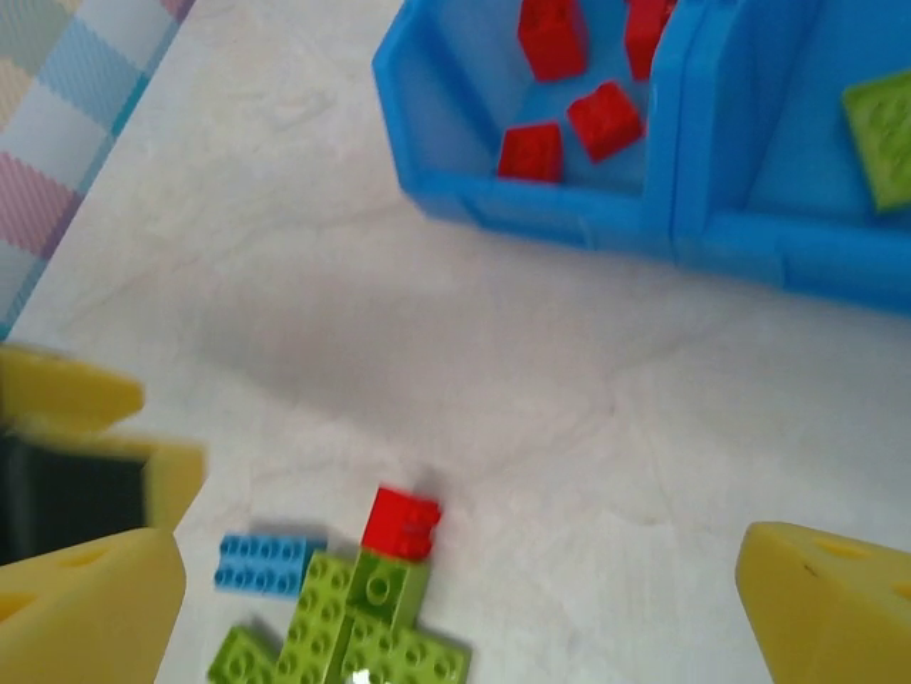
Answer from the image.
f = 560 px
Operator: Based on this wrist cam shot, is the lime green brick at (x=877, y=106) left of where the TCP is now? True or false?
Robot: False
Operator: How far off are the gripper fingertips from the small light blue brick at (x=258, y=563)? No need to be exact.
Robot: 0.26 m
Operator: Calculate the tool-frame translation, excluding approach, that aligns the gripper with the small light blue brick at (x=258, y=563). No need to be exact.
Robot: Left by 0.11 m, down by 0.18 m
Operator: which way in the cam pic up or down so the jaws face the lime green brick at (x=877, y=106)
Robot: Up
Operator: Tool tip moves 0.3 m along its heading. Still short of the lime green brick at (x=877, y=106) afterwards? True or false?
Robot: False
